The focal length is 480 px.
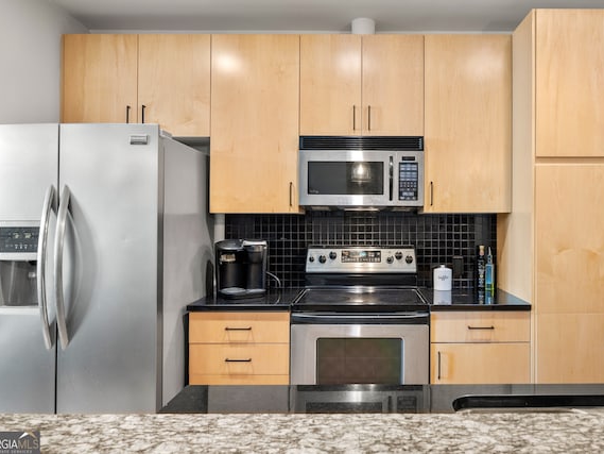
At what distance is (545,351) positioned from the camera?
2.39 m

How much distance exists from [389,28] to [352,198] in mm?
1151

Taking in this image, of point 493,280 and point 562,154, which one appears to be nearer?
point 562,154

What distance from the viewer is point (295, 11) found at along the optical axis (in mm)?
2798

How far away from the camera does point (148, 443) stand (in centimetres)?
63

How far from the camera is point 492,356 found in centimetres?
243

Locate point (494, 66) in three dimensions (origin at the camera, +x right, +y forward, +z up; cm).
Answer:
(108, 271, 90)

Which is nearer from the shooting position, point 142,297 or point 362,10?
point 142,297

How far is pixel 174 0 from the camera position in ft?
8.76

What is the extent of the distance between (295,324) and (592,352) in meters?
1.49

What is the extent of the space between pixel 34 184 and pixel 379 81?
184 centimetres

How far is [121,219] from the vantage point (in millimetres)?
2178

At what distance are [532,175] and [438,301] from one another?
794 millimetres

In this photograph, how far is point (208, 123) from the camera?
9.15 ft

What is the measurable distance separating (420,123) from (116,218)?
1696 millimetres

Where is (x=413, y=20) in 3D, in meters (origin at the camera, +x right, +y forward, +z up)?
(0.68, 2.92, 1.25)

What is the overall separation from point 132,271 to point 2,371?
0.73 meters

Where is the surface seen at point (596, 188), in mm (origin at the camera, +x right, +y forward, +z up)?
(1473, 2393, 191)

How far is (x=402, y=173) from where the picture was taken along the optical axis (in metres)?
2.73

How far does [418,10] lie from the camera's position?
109 inches
